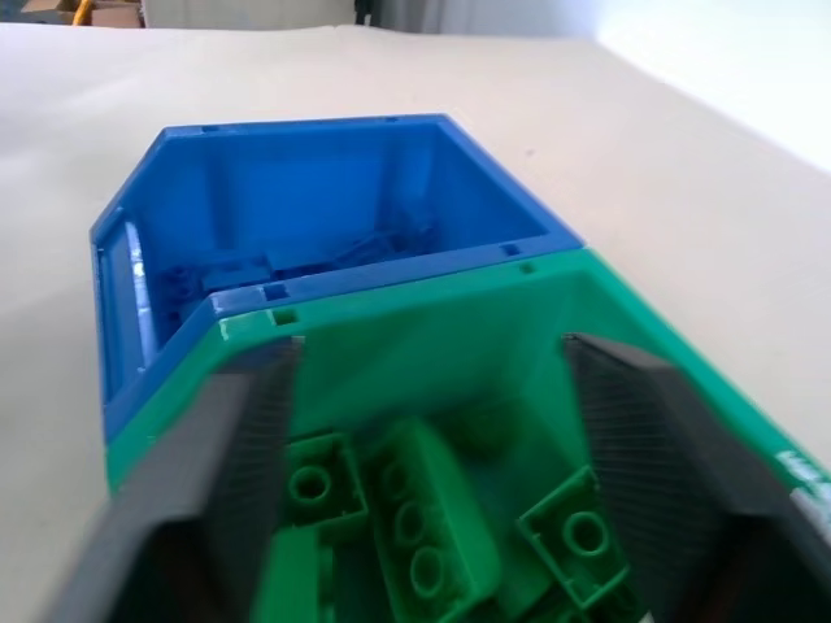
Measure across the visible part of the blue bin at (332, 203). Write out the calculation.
Physical span ≈ 18.0 cm
Endpoints: (96, 302), (475, 145)
Apparent span = √((475 − 96)² + (302 − 145)²) = 410 px
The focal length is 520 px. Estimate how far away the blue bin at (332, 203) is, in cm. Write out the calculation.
Depth = focal length × physical span / apparent span = 520 × 18.0 / 410 = 22.8 cm
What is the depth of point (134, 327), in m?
0.17
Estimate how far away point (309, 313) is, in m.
0.15
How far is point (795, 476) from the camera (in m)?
0.14
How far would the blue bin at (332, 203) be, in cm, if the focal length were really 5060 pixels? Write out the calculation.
Depth = focal length × physical span / apparent span = 5060 × 18.0 / 410 = 222.1 cm
